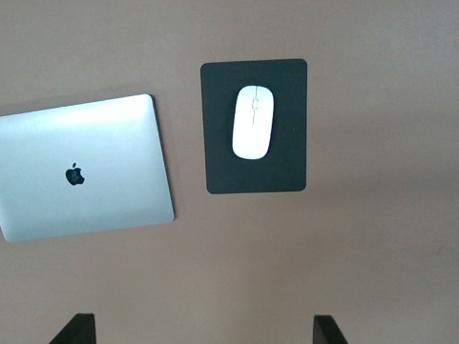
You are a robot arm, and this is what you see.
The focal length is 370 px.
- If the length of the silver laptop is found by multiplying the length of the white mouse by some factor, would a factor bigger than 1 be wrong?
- No.
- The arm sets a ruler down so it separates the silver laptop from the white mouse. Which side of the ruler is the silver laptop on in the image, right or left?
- Left.
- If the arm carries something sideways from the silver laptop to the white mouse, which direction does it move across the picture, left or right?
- Right.
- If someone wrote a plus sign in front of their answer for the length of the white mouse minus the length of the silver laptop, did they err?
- Yes.
